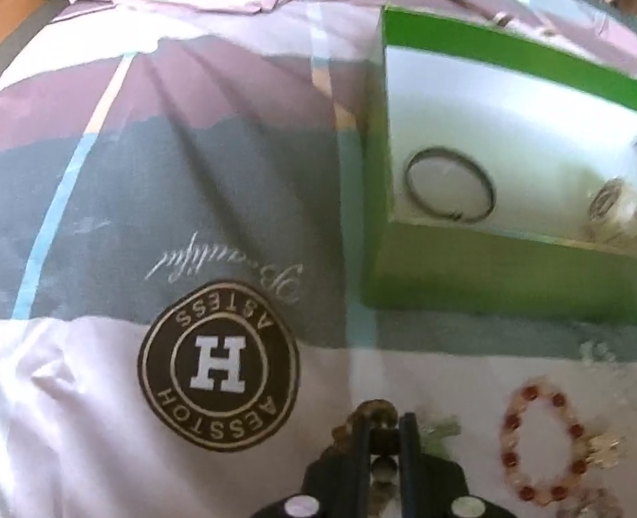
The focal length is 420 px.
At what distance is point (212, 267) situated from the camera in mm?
220

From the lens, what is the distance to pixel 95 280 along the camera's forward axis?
217 millimetres

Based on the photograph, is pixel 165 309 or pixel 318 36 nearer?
pixel 165 309

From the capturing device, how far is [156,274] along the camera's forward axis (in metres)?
0.220

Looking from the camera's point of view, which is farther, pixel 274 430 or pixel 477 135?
pixel 477 135

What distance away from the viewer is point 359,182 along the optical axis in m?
0.260

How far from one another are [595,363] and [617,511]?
8.8cm

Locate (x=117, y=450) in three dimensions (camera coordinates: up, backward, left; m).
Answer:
(-0.084, -0.167, 0.097)

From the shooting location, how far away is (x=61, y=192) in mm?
255

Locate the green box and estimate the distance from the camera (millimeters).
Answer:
(554, 287), 183 millimeters

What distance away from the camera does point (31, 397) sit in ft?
0.582

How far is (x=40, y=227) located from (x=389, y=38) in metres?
0.275

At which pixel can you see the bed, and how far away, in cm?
(38, 430), 16.8 cm

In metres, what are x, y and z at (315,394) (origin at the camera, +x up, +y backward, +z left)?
(-0.062, -0.188, 0.002)

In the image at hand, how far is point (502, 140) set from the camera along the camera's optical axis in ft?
0.969

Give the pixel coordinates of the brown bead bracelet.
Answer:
[365,415]

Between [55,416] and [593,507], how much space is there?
11.04 inches

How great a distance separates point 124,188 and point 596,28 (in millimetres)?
667

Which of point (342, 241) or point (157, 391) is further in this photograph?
point (342, 241)

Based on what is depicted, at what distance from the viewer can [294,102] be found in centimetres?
30.0
